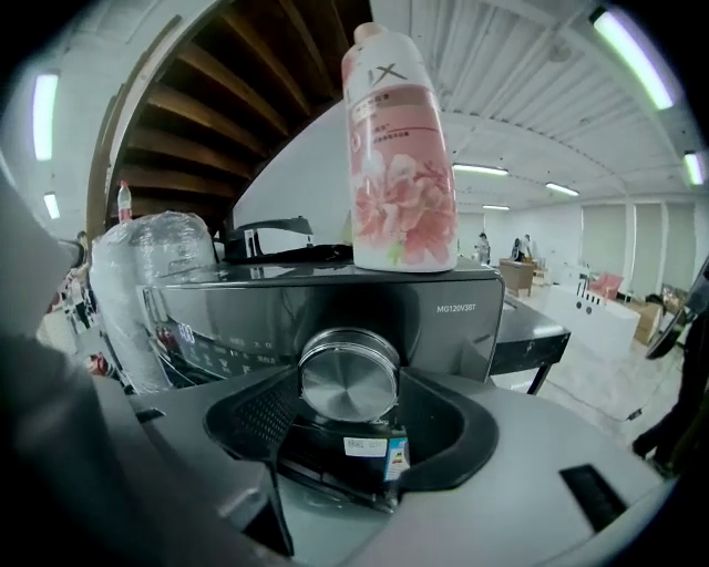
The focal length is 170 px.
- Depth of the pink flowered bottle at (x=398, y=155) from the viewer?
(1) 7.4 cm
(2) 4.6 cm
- (1) 7.4 cm
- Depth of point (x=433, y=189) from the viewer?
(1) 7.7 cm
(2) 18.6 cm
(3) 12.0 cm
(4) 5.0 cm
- (1) 7.7 cm
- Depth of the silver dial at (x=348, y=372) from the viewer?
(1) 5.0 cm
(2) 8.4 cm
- (2) 8.4 cm
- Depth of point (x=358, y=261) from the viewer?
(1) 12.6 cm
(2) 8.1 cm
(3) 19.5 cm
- (1) 12.6 cm
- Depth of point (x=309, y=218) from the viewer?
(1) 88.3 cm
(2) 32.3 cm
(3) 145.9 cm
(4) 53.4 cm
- (3) 145.9 cm
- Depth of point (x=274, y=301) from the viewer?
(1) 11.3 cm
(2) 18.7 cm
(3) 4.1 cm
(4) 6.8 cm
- (1) 11.3 cm
